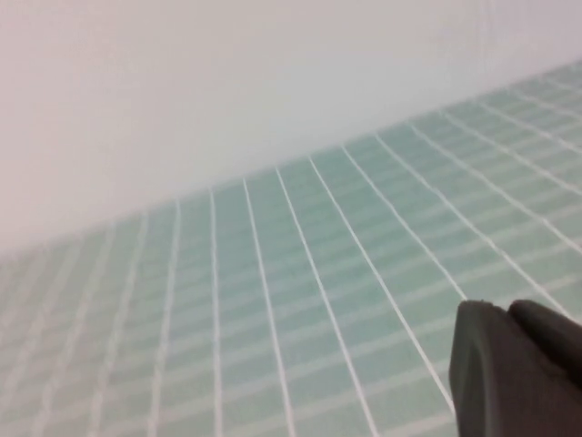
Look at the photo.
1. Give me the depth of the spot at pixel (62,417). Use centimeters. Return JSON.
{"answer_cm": 45.5}
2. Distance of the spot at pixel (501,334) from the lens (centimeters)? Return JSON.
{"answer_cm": 9.3}
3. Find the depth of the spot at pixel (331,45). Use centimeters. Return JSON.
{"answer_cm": 73.8}
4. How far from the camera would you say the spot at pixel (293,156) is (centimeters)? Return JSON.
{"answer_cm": 79.5}
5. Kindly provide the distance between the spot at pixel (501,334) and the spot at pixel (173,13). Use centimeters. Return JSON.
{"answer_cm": 67.9}
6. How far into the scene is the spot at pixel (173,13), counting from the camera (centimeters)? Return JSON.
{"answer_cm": 68.5}
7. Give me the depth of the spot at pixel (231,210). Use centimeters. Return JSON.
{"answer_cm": 70.5}
